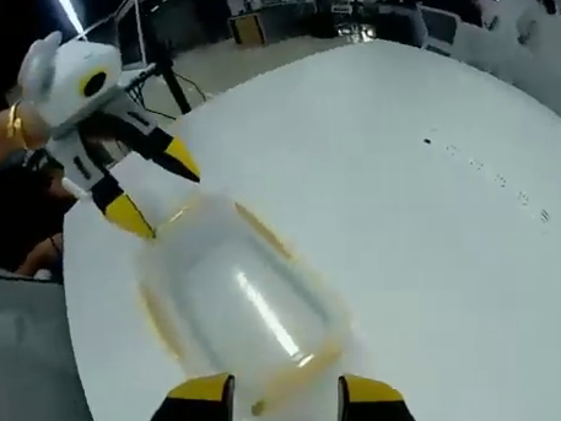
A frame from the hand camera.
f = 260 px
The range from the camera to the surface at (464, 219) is 23.9 cm.
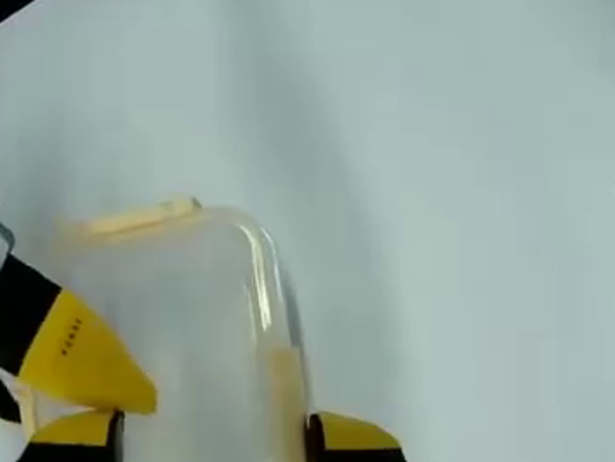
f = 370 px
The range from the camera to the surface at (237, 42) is 25.1 cm.
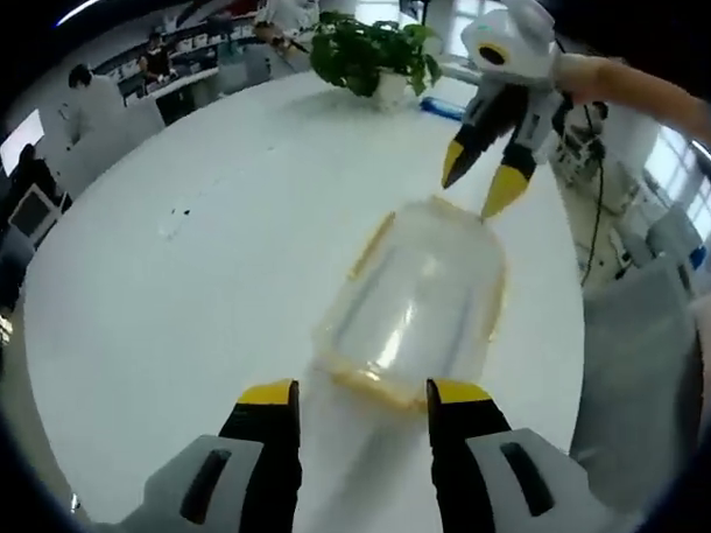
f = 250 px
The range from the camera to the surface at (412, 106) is 62.9 cm.
